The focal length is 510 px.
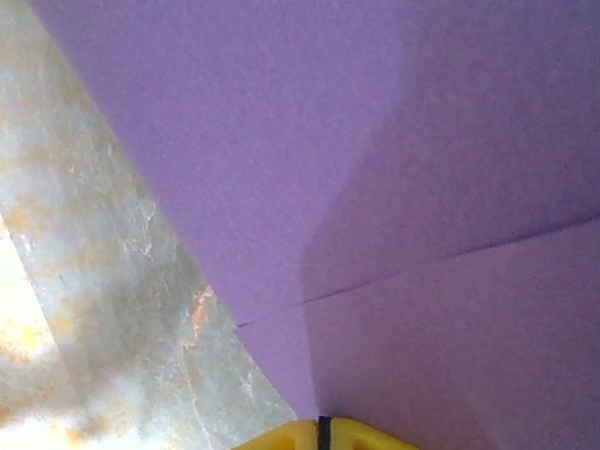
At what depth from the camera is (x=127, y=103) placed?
0.130 meters

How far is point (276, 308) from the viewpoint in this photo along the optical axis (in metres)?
0.101

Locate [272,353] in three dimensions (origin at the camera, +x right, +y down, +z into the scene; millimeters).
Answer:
(-6, 28, 110)

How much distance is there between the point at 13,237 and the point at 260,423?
52.5cm

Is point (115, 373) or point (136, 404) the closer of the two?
point (136, 404)

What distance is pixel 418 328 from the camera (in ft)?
0.224

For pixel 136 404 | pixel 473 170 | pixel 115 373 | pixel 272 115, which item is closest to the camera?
pixel 473 170

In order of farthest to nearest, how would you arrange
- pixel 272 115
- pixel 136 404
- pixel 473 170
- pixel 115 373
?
pixel 115 373, pixel 136 404, pixel 272 115, pixel 473 170

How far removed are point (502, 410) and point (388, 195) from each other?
0.030 meters

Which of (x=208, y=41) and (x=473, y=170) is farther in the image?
(x=208, y=41)

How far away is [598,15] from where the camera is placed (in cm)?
3.9

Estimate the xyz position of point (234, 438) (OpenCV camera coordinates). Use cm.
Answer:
(-2.0, 6.5, 15.3)

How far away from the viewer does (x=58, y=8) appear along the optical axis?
14.8cm

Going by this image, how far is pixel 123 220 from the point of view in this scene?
6.78 inches

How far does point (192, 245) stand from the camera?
127 mm

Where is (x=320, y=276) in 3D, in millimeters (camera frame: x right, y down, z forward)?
(4, 9, 84)

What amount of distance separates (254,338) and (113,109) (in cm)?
7.3

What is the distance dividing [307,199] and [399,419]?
0.038 metres

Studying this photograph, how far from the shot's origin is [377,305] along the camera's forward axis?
0.074m

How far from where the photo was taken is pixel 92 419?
557 mm
